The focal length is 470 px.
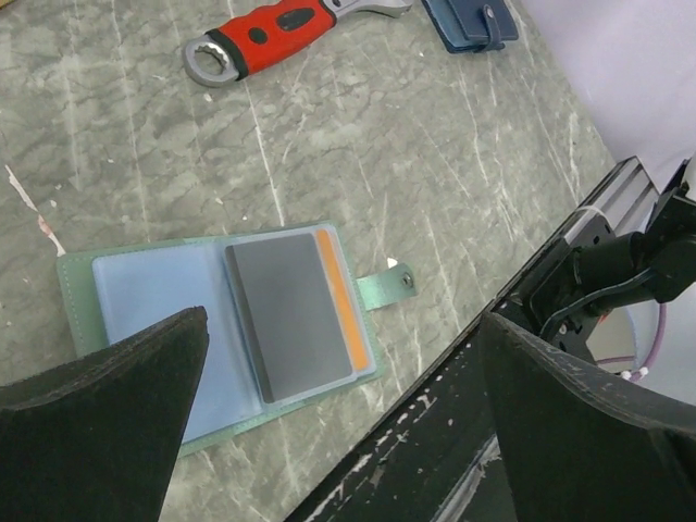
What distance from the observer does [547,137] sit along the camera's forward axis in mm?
514

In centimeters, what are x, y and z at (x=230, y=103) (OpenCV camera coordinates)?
(-7.4, -9.9, 29.8)

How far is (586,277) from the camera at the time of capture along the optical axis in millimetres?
421

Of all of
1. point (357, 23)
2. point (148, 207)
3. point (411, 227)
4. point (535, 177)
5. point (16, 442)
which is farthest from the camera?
point (535, 177)

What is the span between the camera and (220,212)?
27.2cm

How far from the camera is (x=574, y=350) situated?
1.329 feet

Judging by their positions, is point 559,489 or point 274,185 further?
point 274,185

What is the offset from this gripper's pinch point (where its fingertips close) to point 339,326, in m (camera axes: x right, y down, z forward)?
(-0.003, 0.019, 0.121)

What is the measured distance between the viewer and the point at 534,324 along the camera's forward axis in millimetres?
394

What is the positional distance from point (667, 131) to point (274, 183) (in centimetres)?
55.9

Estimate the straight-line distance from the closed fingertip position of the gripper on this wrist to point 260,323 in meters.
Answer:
0.109

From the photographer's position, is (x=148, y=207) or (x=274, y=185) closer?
(x=148, y=207)

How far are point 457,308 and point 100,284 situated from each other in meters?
0.240

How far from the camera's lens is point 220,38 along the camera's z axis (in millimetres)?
294

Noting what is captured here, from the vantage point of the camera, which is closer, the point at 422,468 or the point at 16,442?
the point at 16,442

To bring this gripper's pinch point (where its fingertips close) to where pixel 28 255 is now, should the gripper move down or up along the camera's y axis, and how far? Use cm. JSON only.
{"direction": "up", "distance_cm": 2.1}

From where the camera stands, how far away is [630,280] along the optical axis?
386 millimetres

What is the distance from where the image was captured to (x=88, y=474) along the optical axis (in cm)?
8.6

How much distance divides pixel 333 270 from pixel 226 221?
0.068 meters

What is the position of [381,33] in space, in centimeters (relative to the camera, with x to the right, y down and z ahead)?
(2.9, -19.7, 40.5)

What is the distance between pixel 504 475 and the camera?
1.044 ft

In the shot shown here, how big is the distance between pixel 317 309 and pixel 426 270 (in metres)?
0.114

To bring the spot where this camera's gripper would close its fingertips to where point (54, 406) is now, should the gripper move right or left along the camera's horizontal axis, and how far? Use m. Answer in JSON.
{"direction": "left", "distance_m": 0.046}

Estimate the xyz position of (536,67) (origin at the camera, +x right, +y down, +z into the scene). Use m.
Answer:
(0.226, -0.230, 0.553)

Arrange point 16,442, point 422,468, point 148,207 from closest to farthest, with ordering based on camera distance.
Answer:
point 16,442 → point 148,207 → point 422,468

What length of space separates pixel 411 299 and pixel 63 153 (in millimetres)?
225

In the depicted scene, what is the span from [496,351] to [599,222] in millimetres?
445
